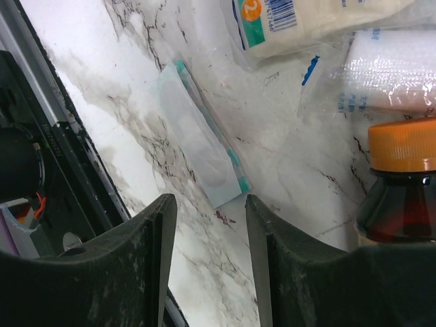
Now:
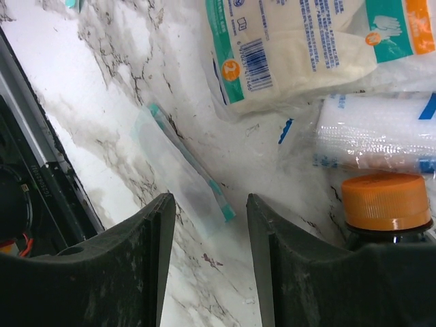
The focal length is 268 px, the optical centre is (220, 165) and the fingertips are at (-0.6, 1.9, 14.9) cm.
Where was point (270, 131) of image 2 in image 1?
[290, 79]
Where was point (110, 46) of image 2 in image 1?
out of view
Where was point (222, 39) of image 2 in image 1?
out of view
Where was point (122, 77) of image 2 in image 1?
[134, 27]
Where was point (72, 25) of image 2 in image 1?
out of view
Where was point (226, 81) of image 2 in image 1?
[246, 22]
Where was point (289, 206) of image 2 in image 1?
[308, 160]
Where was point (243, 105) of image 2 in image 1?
[263, 49]
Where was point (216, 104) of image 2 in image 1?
[235, 49]
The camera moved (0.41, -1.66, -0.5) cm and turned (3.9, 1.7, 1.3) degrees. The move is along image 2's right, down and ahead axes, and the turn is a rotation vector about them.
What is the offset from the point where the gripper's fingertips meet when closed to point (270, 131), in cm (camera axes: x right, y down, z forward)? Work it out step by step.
In image 1: (290, 79)
Lens distortion: small
Corrected for the turn = (290, 79) rotated by (-3.9, -1.7, -1.3) degrees = (279, 98)
Parallax in y = 98 - 131 = -33 px
Pixels from centre = 98 - 165 = -67 px
Depth = (focal length * move down - pixels from centre * move ahead) / parallax = (268 * (-1.66) - (-67) * (-0.5)) / (-33) = (-444.88 - 33.5) / (-33) = -478.38 / (-33) = 14.5 cm
Right of the camera = (x - centre x) * depth / focal length = (270 - 220) * 14.5 / 268 = 2.7 cm
Down from the camera = (y - centre y) * depth / focal length = (131 - 165) * 14.5 / 268 = -1.8 cm
Offset = (right, down, depth) - fingertips = (2.7, -1.8, 14.5) - (-0.6, 1.9, 14.9) = (3.3, -3.7, -0.4) cm
Between the fingers? no
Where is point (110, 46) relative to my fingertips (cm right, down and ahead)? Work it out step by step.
In image 1: out of view, so can't triangulate
Depth by eye ~ 18.2 cm
Right of the camera = (x - centre x) * depth / focal length = (110 - 220) * 18.2 / 268 = -7.5 cm
Down from the camera = (y - centre y) * depth / focal length = (46 - 165) * 18.2 / 268 = -8.1 cm
Offset = (right, down, depth) - fingertips = (-7.5, -8.1, 18.2) - (-0.6, 1.9, 14.9) = (-6.9, -10.0, 3.3) cm
Between the fingers? no
